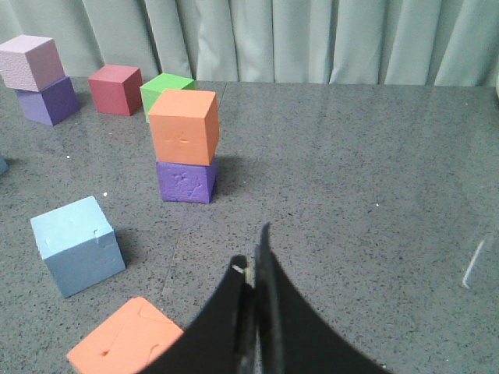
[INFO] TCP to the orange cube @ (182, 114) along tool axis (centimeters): 29.6
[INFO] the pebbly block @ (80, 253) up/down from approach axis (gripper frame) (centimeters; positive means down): 11.7
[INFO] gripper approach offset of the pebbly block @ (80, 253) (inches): 8.1
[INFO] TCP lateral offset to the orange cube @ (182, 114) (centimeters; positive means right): -7.2
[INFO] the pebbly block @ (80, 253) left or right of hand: left
